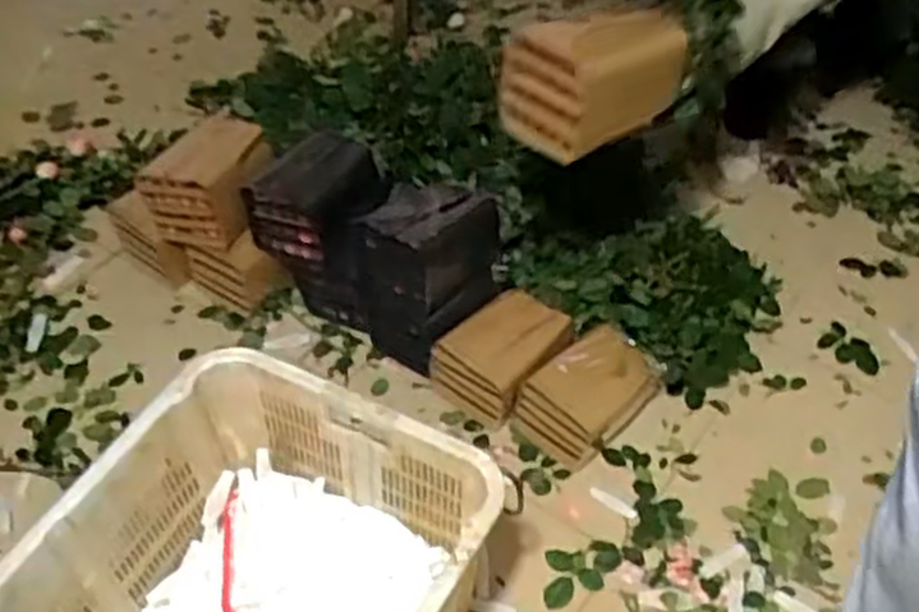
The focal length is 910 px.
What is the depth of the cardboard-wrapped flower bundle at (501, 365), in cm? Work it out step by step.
Endpoints: (544, 303), (458, 406)
Real size ≈ 23.8 cm
Size in pixels = √((544 - 458)² + (406 - 303)²) = 134 px
Depth = focal length × real size / size in pixels = 910 × 23.8 / 134 = 161.6 cm
